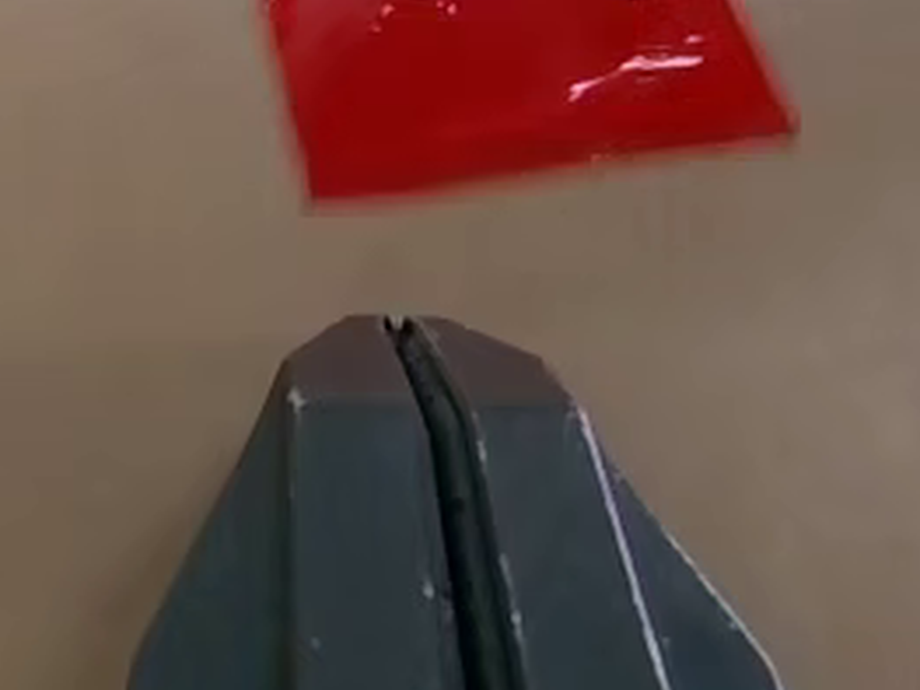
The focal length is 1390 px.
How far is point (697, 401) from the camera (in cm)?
10.6
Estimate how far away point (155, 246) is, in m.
0.111
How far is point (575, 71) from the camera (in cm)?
11.9
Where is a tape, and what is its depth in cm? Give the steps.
Location: (519, 43)
Endpoints: (280, 77), (739, 3)
Span in the image = √((739 - 280)² + (77 - 3)²) = 465 px
Physical span ≈ 4.3 cm
Depth = focal length × physical span / span in the image = 1390 × 4.3 / 465 = 12.9 cm
